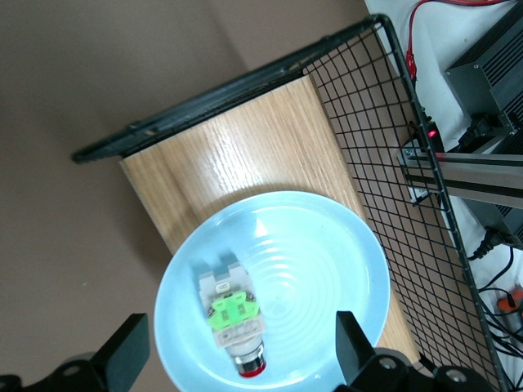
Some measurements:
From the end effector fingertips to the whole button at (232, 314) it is 63 mm.
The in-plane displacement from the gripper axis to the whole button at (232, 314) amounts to 12 mm left and 24 mm down.
